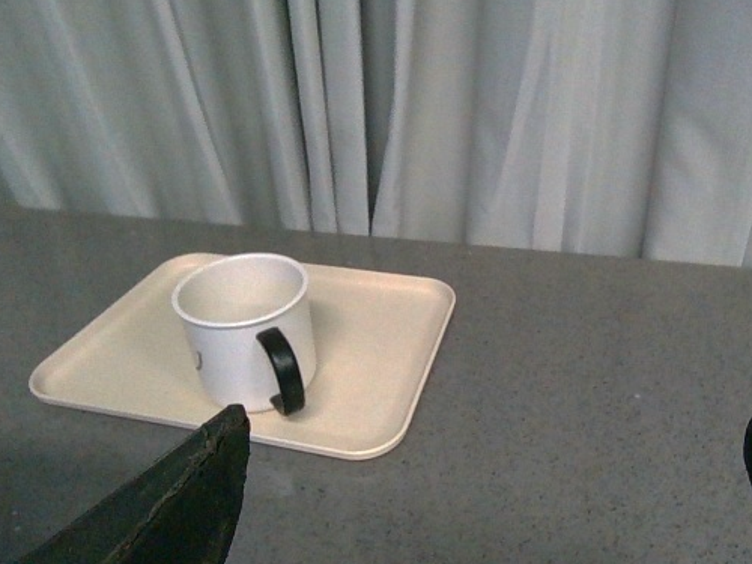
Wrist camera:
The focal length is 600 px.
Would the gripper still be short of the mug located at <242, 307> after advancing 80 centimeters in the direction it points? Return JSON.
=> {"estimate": false}
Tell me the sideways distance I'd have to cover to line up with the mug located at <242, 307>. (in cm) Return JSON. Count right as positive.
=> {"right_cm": -16.7}
